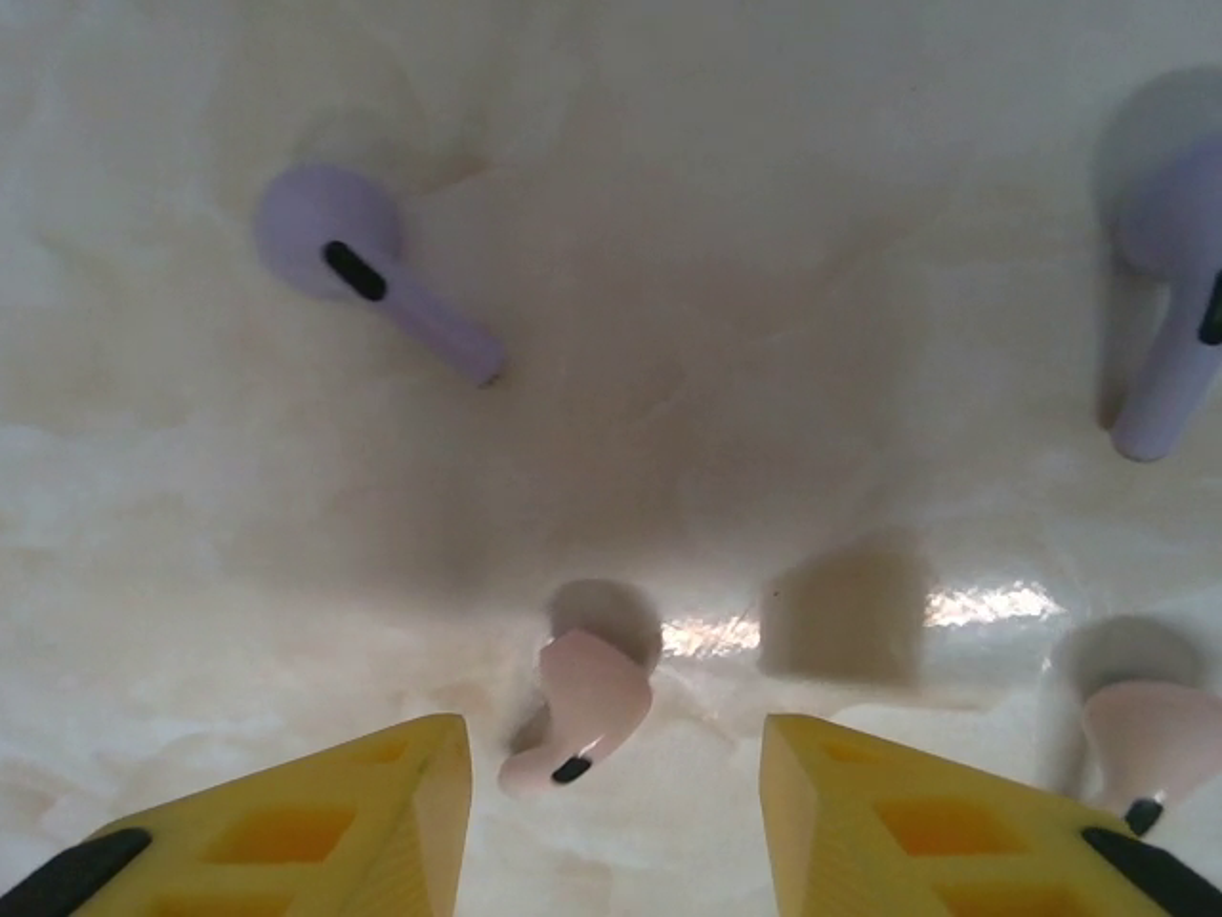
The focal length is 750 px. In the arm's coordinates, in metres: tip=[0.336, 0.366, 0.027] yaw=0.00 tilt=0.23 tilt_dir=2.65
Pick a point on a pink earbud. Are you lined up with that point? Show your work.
Pink earbud: at (596, 688)
Spot straight below the gripper: (623, 726)
Gap right in the image ≈ -0.004 m
Gap up in the image ≈ 0.004 m
Image right, in the arm's axes = (cos(yaw), sin(yaw)) = (cos(0.00), sin(0.00)) = (1.000, 0.000)
Image up, in the arm's axes = (-sin(yaw), cos(yaw)) = (0.000, 1.000)
Move = gap right × image right + gap up × image up = -0.004 × (1.000, 0.000) + 0.004 × (0.000, 1.000) = (-0.004, 0.004) m
Goal = tip + move = (0.336, 0.366) + (-0.004, 0.004) = (0.332, 0.370) m
Distance to move = √((-0.004)² + 0.004²) = 0.006 m
Lined up (within 0.02 m)? 0.006 < 0.02, so yes
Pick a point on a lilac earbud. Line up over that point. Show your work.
Lilac earbud: at (329, 230)
Spot straight below the gripper: (623, 726)
Gap right in the image ≈ -0.033 m
Gap up in the image ≈ 0.061 m
Image right, in the arm's axes = (cos(yaw), sin(yaw)) = (cos(0.00), sin(0.00)) = (1.000, 0.000)
Image up, in the arm's axes = (-sin(yaw), cos(yaw)) = (0.000, 1.000)
Move = gap right × image right + gap up × image up = -0.033 × (1.000, 0.000) + 0.061 × (0.000, 1.000) = (-0.033, 0.061) m
Goal = tip + move = (0.336, 0.366) + (-0.033, 0.061) = (0.303, 0.427) m
Distance to move = √((-0.033)² + 0.061²) = 0.069 m
Lined up before the move (within 0.02 m)? 0.069 ≥ 0.02, so no
